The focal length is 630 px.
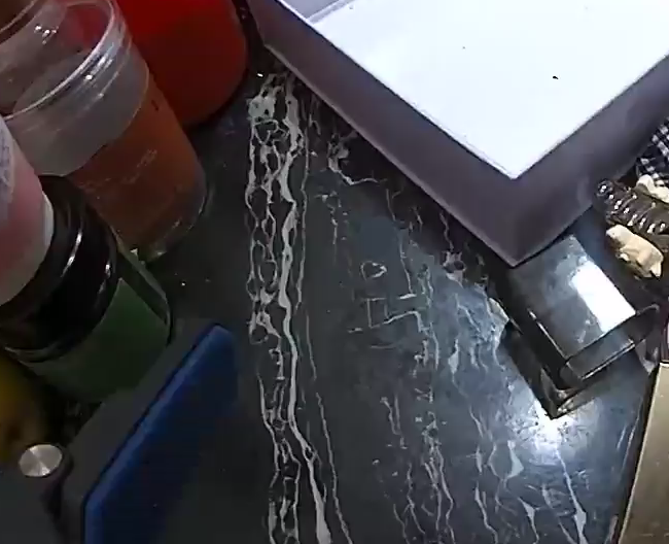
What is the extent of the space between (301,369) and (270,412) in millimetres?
23

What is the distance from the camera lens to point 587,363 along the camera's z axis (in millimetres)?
207

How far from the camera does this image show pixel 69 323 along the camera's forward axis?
22.7 cm

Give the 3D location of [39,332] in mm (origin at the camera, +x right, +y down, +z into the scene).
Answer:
(-113, 27, 223)

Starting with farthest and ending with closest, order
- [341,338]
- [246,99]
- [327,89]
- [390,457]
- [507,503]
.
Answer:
[246,99] > [327,89] > [341,338] > [390,457] > [507,503]

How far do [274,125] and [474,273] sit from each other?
0.14 meters

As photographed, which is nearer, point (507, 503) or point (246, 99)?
point (507, 503)

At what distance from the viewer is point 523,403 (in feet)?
0.76

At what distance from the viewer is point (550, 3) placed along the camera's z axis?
0.33 m

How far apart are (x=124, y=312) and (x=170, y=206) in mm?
67

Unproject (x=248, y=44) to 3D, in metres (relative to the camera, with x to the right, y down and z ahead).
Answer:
(-0.059, -0.140, 0.382)

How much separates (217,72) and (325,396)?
0.621 ft

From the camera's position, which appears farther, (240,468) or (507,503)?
(240,468)

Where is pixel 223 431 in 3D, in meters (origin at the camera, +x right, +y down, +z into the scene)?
(-0.048, 0.067, 0.258)

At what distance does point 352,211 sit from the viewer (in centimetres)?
29.8

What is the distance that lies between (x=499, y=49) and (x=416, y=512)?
0.24m

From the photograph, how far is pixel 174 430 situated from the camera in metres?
0.10

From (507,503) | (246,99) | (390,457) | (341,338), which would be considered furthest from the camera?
(246,99)

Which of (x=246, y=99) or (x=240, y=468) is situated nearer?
(x=240, y=468)

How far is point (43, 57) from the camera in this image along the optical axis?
0.23 meters

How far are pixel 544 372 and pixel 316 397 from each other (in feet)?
0.30

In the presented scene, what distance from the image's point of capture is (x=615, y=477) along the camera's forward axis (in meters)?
0.21

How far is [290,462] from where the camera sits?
24.4 centimetres
